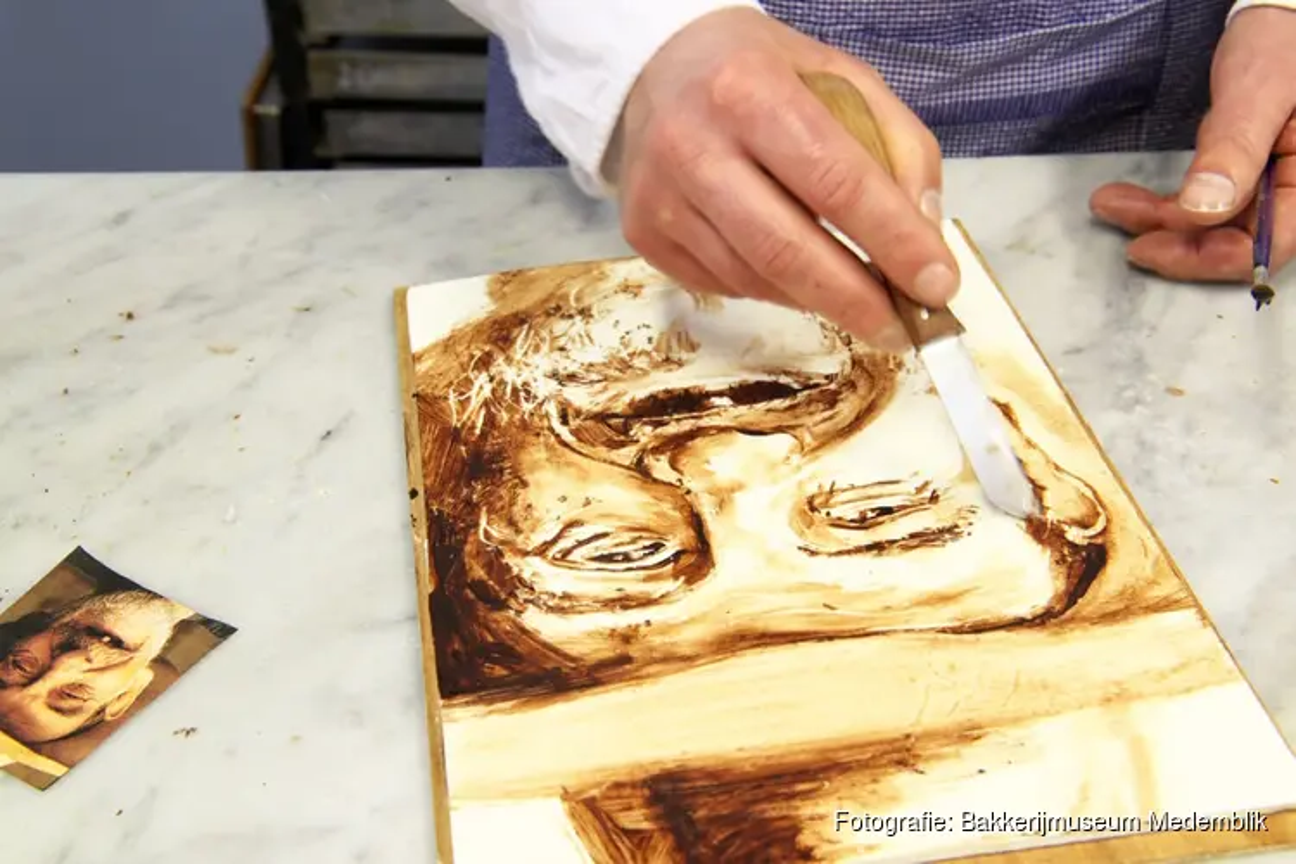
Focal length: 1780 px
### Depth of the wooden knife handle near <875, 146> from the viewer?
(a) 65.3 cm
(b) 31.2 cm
a

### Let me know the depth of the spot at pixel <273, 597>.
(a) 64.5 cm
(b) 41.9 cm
a

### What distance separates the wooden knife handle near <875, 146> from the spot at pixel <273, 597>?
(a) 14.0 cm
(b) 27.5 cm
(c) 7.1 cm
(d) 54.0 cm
b

